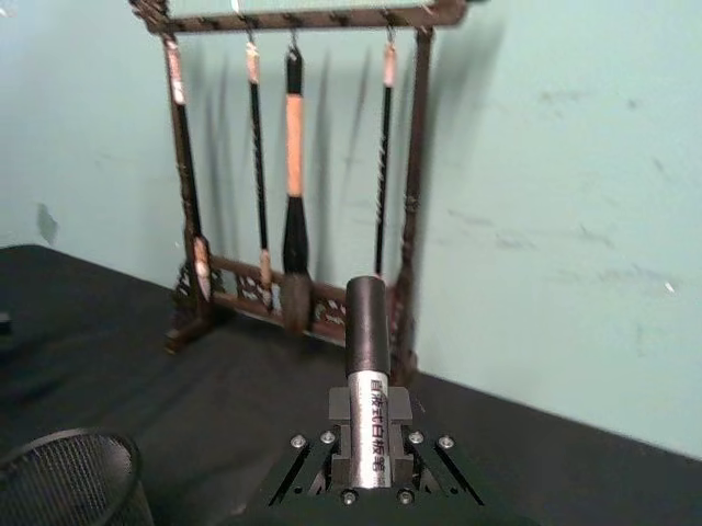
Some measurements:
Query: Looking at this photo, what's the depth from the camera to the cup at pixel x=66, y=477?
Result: 10.0 inches
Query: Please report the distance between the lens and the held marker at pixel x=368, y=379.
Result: 6.1 inches
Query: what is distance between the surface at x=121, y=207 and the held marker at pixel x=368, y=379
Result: 23.6 inches
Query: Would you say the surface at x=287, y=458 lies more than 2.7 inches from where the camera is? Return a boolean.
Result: true
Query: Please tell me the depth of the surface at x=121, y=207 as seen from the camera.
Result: 24.9 inches
